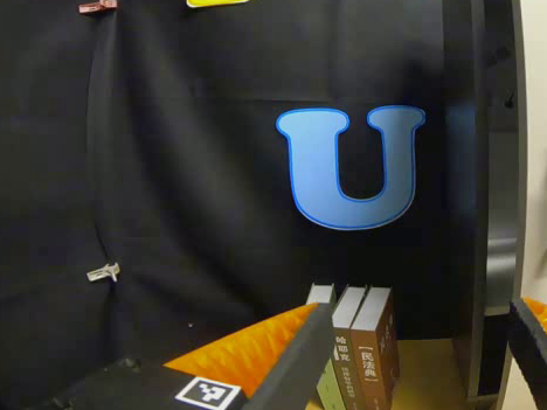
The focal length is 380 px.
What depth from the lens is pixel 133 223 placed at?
0.885 m

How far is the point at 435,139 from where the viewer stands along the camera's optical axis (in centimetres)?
73.6

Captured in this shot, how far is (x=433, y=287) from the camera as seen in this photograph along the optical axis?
82.6 centimetres

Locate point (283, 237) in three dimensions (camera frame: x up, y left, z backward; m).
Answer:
(-0.085, -0.020, -0.873)

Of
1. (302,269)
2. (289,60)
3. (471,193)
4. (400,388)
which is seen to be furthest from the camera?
(302,269)

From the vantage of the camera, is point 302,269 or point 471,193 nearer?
point 471,193

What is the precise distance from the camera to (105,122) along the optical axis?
32.27 inches

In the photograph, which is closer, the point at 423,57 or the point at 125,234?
the point at 423,57

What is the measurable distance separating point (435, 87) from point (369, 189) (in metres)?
0.298

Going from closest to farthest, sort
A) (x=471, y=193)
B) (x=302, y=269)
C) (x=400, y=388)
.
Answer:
(x=471, y=193)
(x=400, y=388)
(x=302, y=269)

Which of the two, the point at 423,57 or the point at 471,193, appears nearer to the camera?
the point at 471,193

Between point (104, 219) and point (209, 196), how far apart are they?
0.286 metres

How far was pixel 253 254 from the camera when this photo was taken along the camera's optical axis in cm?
89.2

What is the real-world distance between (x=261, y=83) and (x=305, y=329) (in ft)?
2.437

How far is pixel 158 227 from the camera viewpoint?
2.936 ft

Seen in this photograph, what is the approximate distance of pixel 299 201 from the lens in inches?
33.22

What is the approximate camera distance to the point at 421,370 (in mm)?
700

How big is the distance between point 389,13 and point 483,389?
2.837 ft

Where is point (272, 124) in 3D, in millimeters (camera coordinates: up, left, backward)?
(198, 5, -812)

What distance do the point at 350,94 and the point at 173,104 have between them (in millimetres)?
409

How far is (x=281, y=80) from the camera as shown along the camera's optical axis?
2.573 ft

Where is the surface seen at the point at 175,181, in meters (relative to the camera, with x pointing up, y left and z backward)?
(0.051, 0.231, -0.861)

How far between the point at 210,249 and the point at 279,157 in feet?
1.002
